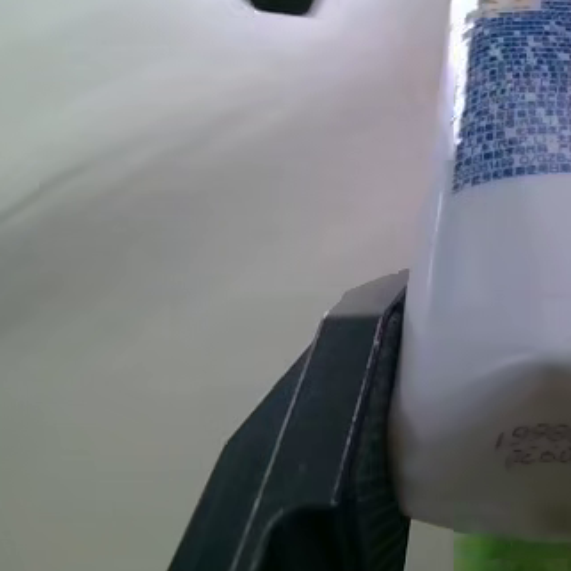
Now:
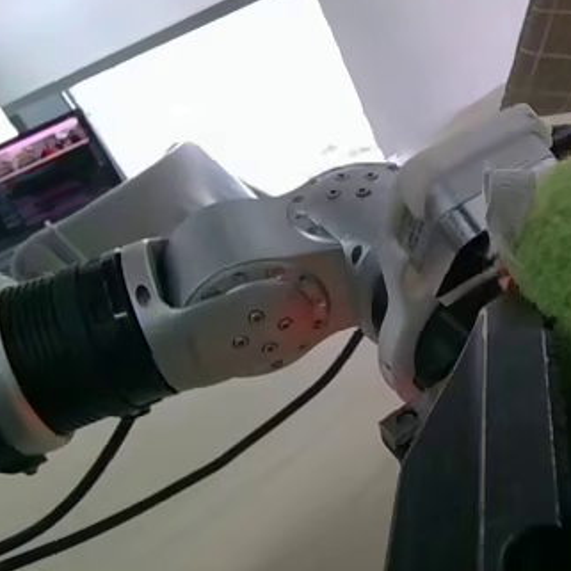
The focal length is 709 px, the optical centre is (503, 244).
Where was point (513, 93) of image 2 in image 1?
out of view
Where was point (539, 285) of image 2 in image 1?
moved
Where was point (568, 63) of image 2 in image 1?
out of view
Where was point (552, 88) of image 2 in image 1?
out of view
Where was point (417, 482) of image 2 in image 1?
on the gripper
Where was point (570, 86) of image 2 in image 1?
out of view
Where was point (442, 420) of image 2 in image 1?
on the gripper
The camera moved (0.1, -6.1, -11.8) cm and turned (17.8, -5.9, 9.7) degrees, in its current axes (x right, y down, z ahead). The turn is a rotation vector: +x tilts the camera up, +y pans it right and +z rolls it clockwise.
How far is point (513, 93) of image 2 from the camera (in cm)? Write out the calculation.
In image 1: out of view, so can't triangulate
Depth by eye ≈ 53.4 cm
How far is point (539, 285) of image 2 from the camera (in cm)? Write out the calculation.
In image 1: it moved, so can't triangulate
Depth by eye ≈ 8.4 cm
